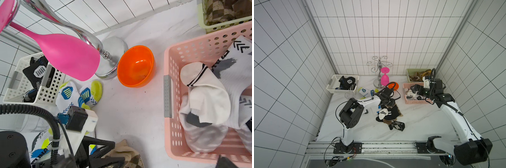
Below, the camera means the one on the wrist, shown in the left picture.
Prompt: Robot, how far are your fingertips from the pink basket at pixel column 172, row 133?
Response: 18.1 cm

